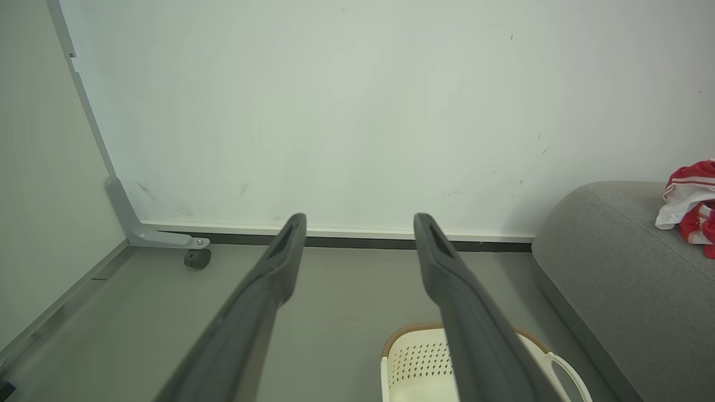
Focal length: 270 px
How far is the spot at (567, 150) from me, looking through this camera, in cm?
roughly 69.4 centimetres
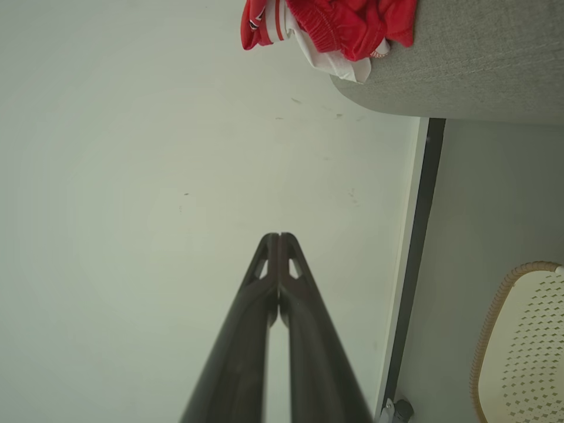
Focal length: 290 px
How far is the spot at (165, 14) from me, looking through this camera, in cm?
roughly 51.6 centimetres
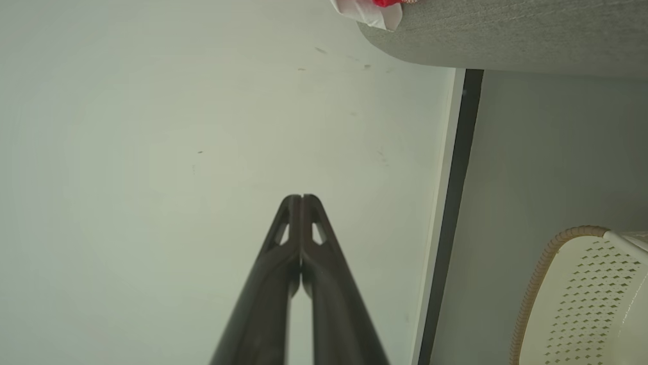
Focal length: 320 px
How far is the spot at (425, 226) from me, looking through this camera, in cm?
roughly 76.8 centimetres
